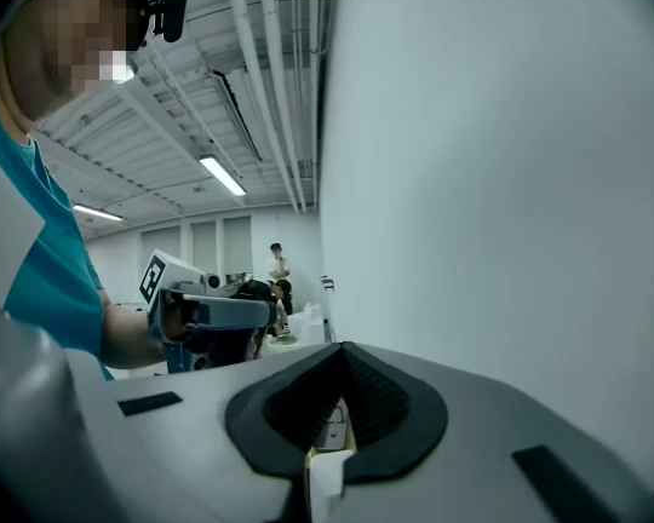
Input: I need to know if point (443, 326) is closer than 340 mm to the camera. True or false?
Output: true
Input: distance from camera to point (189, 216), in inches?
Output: 149.4 in
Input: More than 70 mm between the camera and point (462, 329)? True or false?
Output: true
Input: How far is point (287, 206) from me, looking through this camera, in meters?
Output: 4.096 m
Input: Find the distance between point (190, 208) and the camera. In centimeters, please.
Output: 364.4 cm
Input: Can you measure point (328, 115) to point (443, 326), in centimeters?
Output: 140.2 cm
